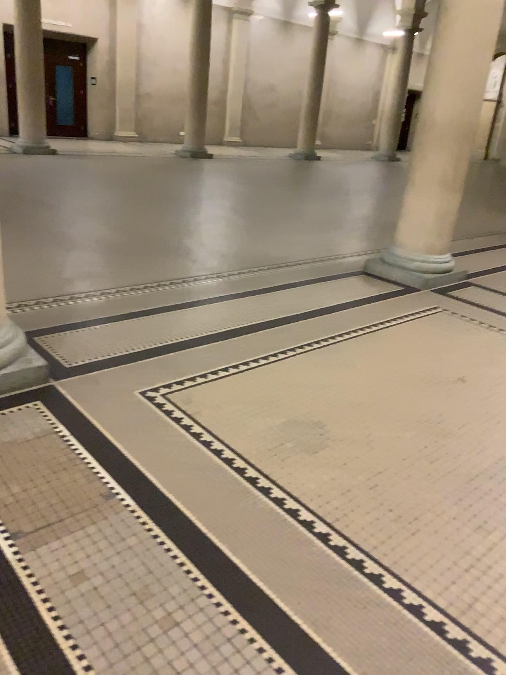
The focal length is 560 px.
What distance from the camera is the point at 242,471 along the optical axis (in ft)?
7.82

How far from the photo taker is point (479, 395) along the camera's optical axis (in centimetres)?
326

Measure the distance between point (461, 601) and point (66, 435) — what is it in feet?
5.58

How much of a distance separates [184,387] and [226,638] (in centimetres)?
153

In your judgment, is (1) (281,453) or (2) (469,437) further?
(2) (469,437)

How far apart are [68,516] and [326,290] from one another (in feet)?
10.8

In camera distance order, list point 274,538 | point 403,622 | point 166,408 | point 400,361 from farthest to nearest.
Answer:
point 400,361, point 166,408, point 274,538, point 403,622

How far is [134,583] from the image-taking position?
1.78 meters

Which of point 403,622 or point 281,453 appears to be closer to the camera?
point 403,622

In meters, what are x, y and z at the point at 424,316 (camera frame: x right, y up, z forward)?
(1.36, 0.11, 4.43)

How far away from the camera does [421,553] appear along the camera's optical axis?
2.02 metres

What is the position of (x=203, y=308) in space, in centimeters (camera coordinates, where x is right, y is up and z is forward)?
(-37, 16, 419)

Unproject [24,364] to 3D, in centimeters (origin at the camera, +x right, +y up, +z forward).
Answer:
(-117, -17, 287)

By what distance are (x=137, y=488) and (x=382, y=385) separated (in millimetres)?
1630

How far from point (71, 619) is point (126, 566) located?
243 millimetres

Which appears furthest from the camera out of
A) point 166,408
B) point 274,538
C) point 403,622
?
point 166,408

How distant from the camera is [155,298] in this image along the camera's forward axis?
432 centimetres

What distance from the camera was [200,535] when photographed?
2.01 meters

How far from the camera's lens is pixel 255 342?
3.67 meters

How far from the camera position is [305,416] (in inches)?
112

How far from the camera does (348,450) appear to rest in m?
2.60

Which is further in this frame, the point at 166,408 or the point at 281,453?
the point at 166,408

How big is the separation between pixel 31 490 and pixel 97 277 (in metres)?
2.73
